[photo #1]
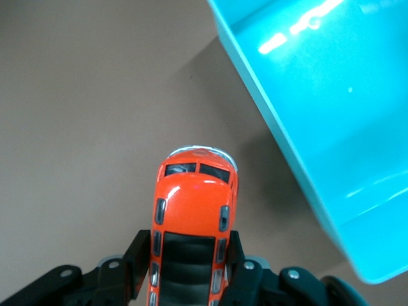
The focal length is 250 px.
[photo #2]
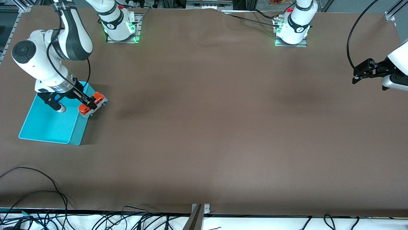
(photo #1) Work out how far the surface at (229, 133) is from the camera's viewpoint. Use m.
0.317
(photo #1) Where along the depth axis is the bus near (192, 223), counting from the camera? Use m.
0.126
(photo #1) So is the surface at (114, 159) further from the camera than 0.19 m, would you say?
Yes
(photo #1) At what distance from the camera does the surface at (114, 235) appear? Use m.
0.336
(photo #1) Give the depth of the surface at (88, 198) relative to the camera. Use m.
0.334
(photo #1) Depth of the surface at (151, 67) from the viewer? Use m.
0.317
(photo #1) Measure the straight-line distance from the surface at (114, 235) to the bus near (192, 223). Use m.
0.252
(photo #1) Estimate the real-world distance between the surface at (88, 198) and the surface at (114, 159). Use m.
0.066
